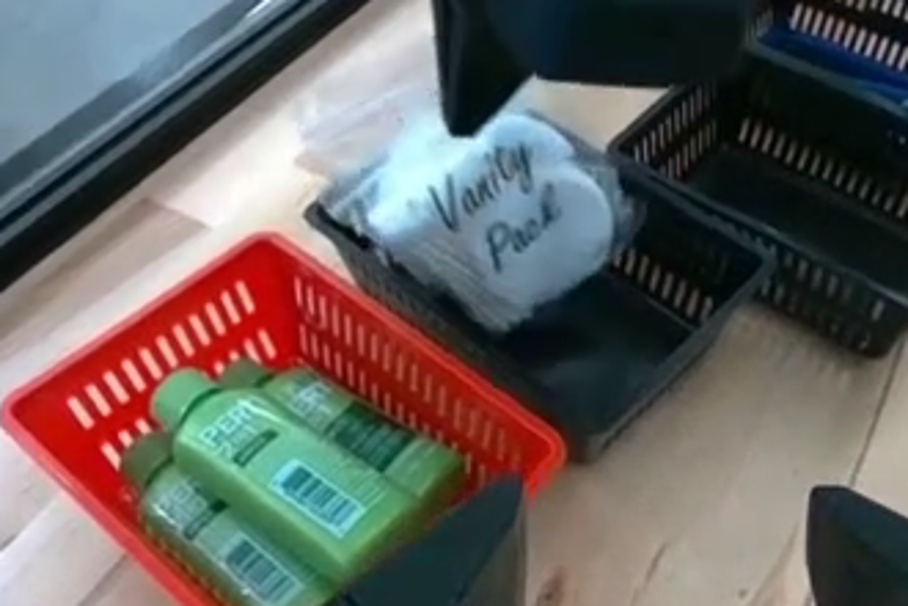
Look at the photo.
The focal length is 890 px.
### Given the gripper's current pointing direction, how far ahead of the fingertips is the black slotted basket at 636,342? [m]
0.268 m.

### How far is the white crinkly pouch in front of your fingers, counting only the direction they point? [m]
0.252 m.

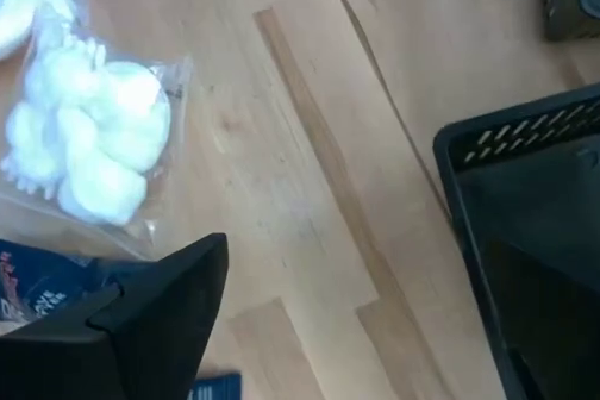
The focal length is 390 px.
### Given the gripper's current pointing direction, how far ahead of the fingertips is the dark packet at 31,291? [m]
0.048 m.

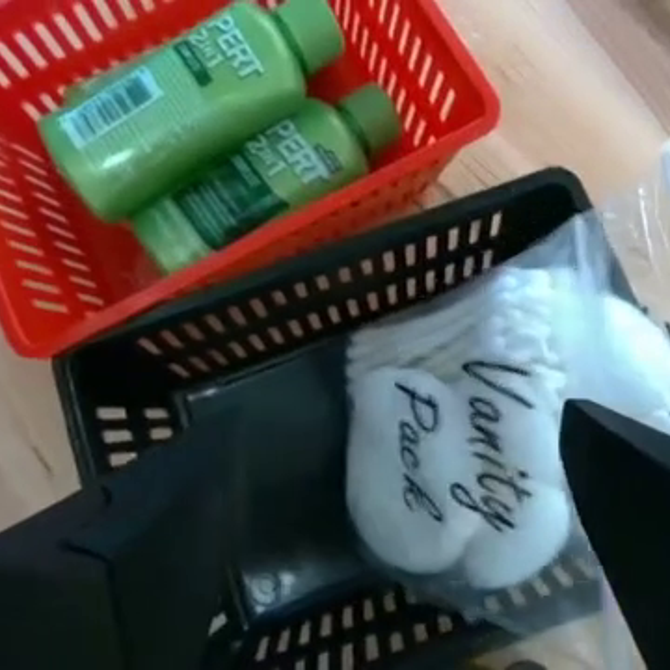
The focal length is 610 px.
### Given the gripper's current pointing direction, how far ahead of the fingertips is the black slotted basket at 309,319? [m]
0.093 m.

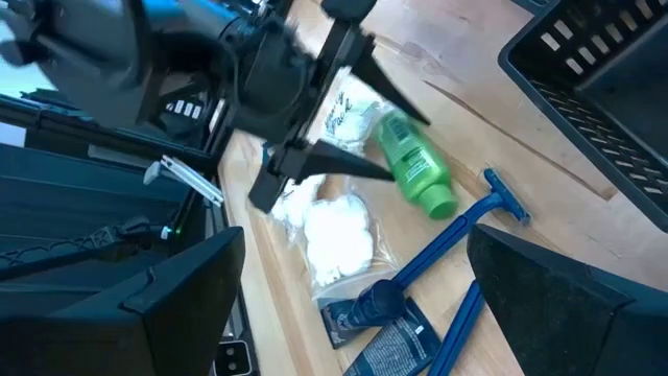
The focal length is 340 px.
### Given the gripper's current pointing direction, how far ahead of the fingertips is the dark blue packet at 391,334? [m]
0.098 m.

